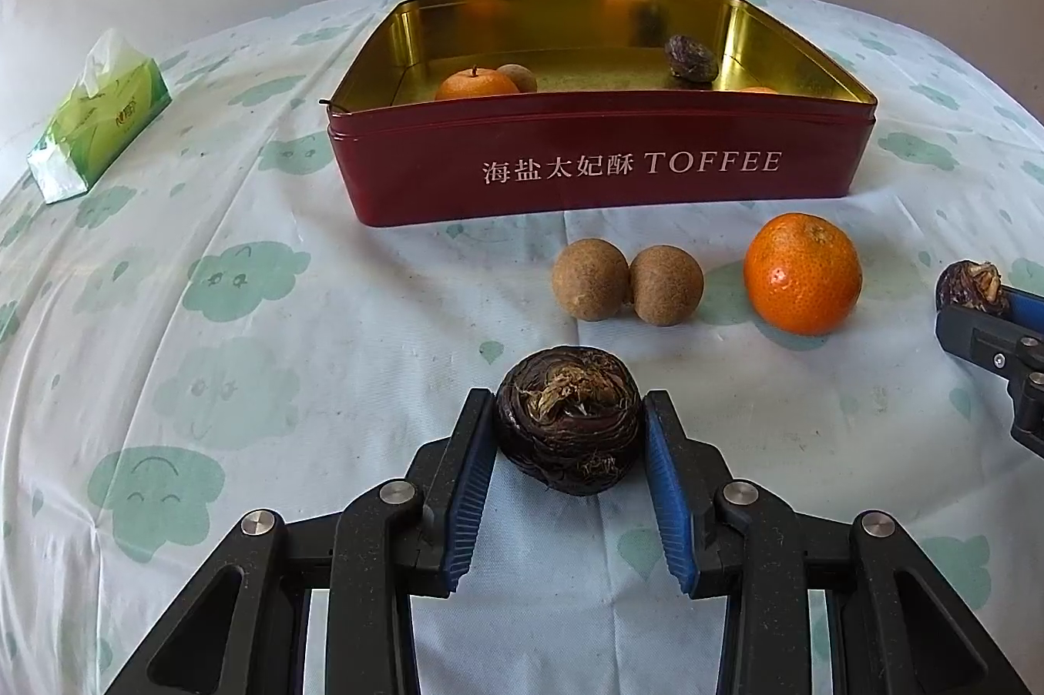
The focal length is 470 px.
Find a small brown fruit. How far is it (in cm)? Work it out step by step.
Pixel: (669, 281)
Endpoints: (667, 245), (667, 325)
Size in pixels = 325 - 245 = 80 px
Real size ≈ 2.5 cm
Distance from the camera = focal length × real size / size in pixels = 470 × 2.5 / 80 = 14.7 cm
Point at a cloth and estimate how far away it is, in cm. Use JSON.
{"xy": [193, 343], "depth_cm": 14.1}
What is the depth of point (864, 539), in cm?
5.8
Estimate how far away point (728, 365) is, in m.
0.141
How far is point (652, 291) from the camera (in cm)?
13.9
